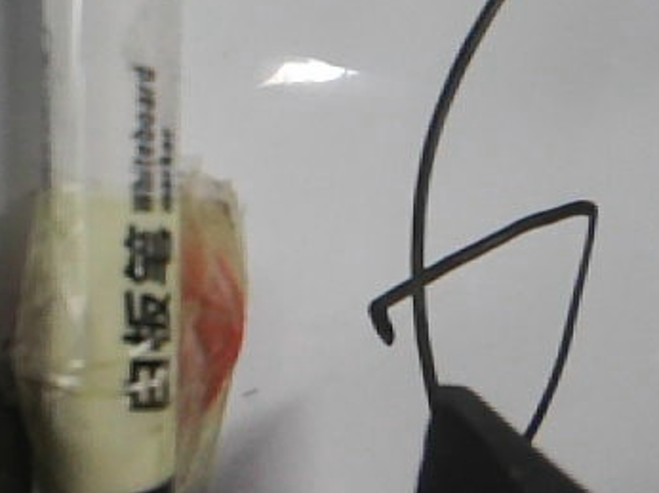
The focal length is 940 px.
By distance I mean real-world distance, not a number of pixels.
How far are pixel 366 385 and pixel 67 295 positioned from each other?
7.3 cm

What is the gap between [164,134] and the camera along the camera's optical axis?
0.097 meters

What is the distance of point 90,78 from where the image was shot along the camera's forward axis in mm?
92

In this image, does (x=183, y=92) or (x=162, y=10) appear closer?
(x=162, y=10)

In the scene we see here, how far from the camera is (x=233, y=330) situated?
125 millimetres

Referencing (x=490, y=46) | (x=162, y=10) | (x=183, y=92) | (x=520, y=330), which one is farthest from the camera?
(x=520, y=330)

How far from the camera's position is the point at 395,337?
0.160 meters

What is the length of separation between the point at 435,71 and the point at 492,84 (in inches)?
0.52

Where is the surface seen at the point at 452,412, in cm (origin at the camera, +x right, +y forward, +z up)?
(1.4, 11.6, -2.0)

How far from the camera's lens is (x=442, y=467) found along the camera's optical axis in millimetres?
121

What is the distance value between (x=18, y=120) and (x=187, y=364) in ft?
0.122

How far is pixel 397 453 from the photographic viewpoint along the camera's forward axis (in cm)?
16.9

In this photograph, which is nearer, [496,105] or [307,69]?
[307,69]

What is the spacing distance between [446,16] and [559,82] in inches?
1.17

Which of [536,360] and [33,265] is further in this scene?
[536,360]

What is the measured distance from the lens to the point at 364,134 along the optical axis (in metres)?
0.143

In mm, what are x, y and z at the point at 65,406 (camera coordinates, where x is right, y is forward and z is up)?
(-28, 99, -17)

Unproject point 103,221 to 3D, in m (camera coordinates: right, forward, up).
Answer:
(-0.023, 0.096, 0.002)

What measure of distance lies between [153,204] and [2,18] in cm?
3.1

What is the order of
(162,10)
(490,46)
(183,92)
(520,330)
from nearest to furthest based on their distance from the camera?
(162,10)
(183,92)
(490,46)
(520,330)

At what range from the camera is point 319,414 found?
15.5 cm

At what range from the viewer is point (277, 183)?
136 mm

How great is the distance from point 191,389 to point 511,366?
7.9 cm
